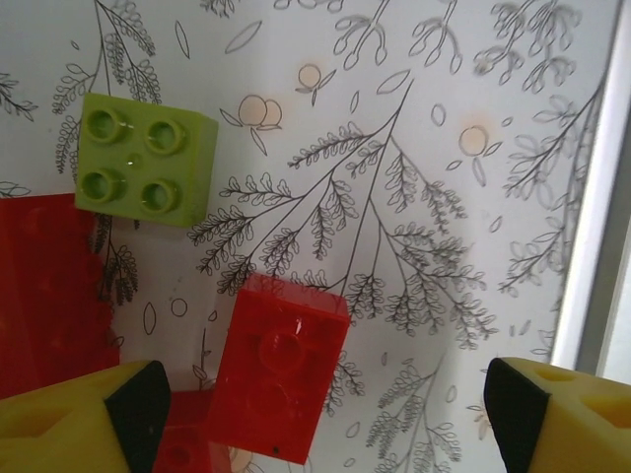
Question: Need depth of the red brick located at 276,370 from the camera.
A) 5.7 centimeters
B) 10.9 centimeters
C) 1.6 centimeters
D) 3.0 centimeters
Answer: B

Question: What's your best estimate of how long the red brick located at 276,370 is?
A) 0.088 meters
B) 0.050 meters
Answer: B

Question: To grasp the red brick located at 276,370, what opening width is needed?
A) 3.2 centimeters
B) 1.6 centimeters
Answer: A

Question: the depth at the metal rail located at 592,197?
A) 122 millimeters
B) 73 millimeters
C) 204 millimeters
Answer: A

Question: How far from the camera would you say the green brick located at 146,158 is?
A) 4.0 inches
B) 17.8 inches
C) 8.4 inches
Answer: A

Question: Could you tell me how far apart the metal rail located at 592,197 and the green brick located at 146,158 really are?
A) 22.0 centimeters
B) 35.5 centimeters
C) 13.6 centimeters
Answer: C

